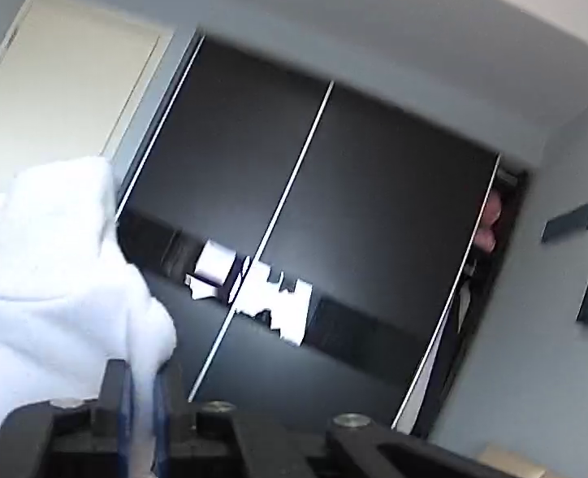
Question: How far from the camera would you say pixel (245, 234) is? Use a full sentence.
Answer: From the viewpoint of this photo, pixel (245, 234) is 2.85 m away.

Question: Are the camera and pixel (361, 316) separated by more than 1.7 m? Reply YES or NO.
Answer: YES

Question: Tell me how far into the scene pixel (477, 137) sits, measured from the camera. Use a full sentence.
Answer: From the viewpoint of this photo, pixel (477, 137) is 2.96 m away.

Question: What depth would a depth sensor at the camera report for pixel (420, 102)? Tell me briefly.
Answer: The image puts pixel (420, 102) at a depth of 2.97 m.

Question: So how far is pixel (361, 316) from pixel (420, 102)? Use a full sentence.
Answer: Measured in 3D, the distance from pixel (361, 316) to pixel (420, 102) is 1.09 m.

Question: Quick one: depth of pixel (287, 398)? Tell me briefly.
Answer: The distance between the lens and pixel (287, 398) is 2.72 m.

